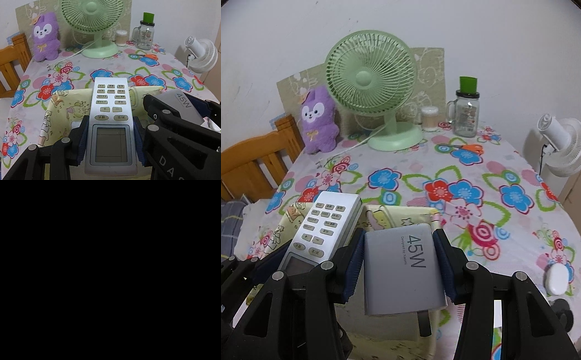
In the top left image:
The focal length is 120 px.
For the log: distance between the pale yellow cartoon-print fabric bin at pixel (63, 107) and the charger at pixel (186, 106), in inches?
7.5
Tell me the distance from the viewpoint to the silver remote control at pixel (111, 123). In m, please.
0.107
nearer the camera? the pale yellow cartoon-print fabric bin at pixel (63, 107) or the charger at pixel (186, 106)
charger
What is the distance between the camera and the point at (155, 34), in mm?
635
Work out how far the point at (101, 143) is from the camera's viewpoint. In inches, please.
3.7
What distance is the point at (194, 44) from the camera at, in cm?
56.0
